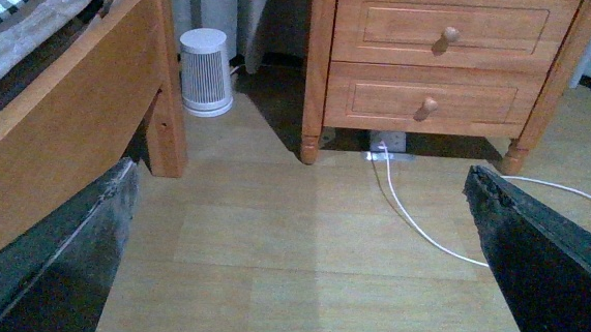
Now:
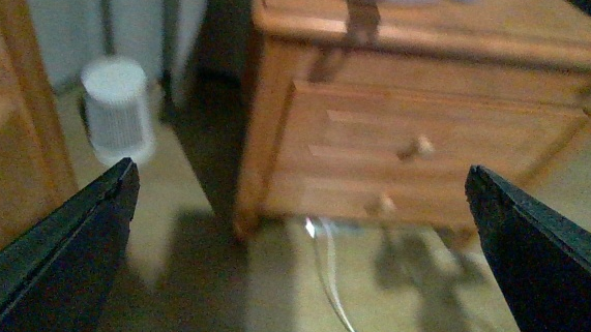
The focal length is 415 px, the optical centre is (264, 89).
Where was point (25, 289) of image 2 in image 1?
on the gripper
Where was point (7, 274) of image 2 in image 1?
on the gripper
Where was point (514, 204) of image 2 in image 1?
on the gripper
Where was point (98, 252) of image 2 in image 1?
on the gripper
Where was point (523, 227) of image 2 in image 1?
on the gripper
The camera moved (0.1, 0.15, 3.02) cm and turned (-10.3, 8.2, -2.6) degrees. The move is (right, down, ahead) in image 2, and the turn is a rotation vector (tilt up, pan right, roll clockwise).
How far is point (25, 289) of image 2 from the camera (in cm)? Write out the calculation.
Same point in image 1: it moves with the camera, so can't triangulate
Depth by eye ≈ 6.3 cm
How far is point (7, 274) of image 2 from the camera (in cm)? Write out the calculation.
Same point in image 1: it moves with the camera, so can't triangulate
Depth by eye ≈ 6.5 cm
